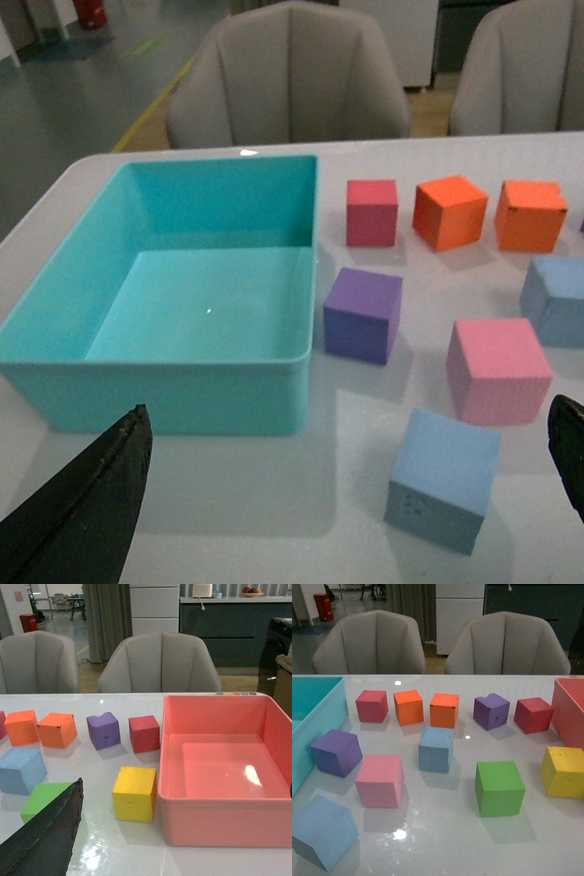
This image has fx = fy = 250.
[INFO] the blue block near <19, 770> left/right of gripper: Left.
